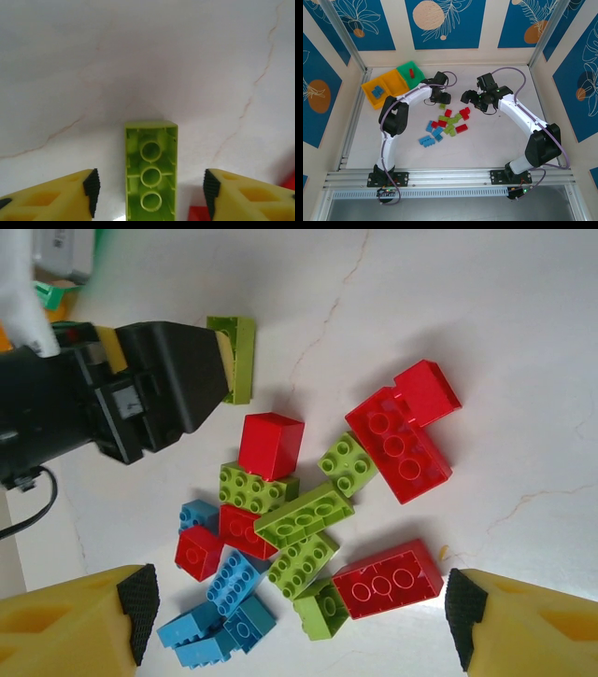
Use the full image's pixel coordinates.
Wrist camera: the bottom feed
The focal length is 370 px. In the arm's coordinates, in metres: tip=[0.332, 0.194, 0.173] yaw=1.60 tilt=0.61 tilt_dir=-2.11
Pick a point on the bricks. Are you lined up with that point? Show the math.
Bricks: at (308, 519)
Where the gripper would land if lowered straight down: (423, 480)
Offset right in the picture ≈ -0.077 m
Offset up in the picture ≈ -0.037 m
Picture right, in the arm's axes = (cos(yaw), sin(yaw)) = (cos(1.60), sin(1.60)) = (-0.029, 1.000)
Picture up, in the arm's axes = (-sin(yaw), cos(yaw)) = (-1.000, -0.029)
Move = offset right × picture right + offset up × picture up = -0.077 × (-0.029, 1.000) + (-0.037) × (-1.000, -0.029) = (0.039, -0.076) m
New position = tip + move = (0.332, 0.194) + (0.039, -0.076) = (0.371, 0.118) m
Length of the move = √(0.039² + (-0.076)²) = 0.085 m
Lined up (within 0.02 m)? 0.085 ≥ 0.02, so no
